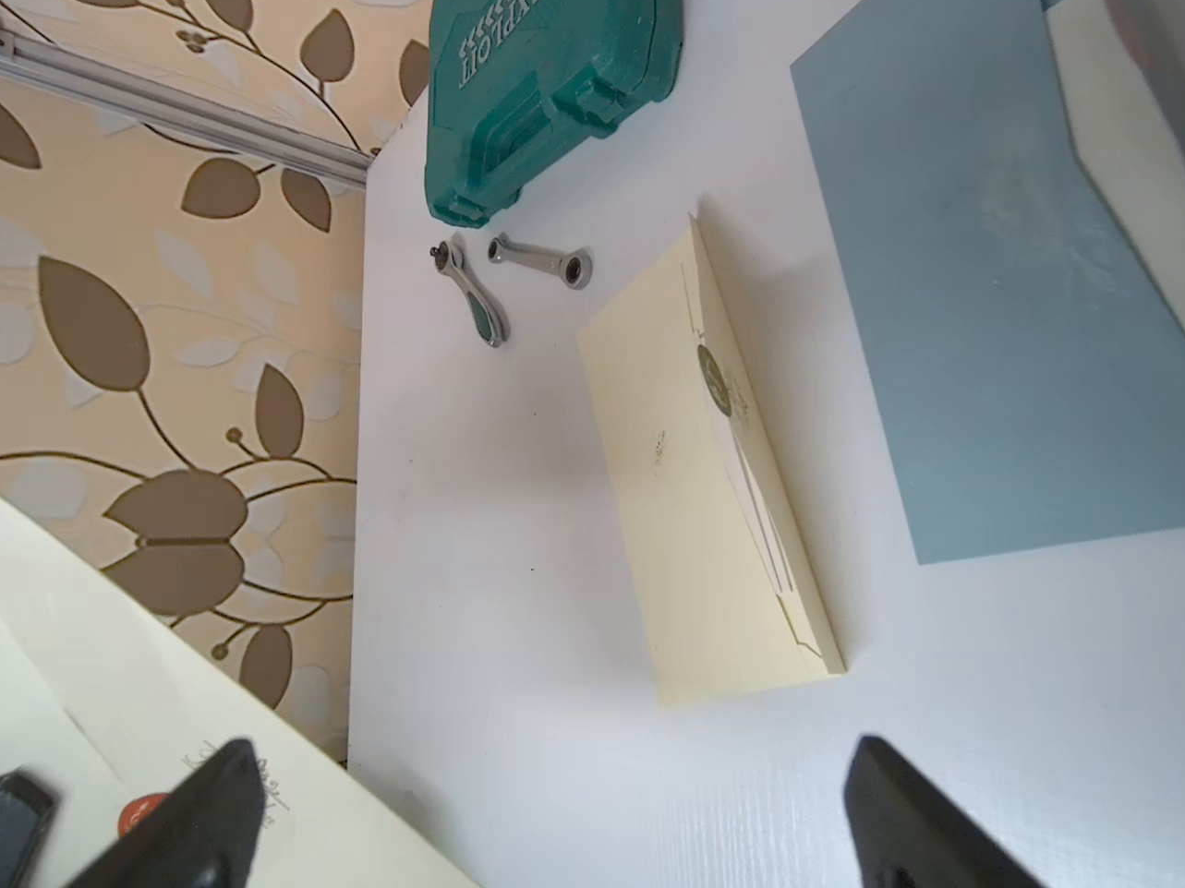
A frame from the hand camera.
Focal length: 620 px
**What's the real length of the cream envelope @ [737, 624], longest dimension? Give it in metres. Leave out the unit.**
0.214

